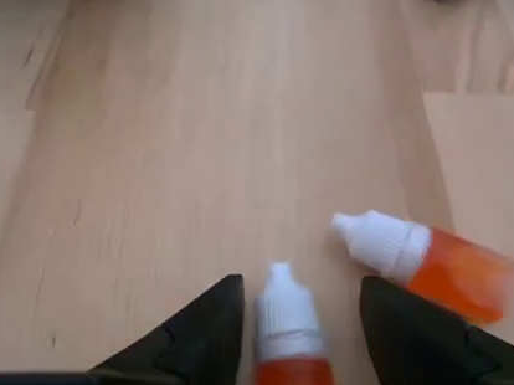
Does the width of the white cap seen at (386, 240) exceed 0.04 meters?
No.
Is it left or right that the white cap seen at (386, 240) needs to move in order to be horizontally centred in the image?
Left.
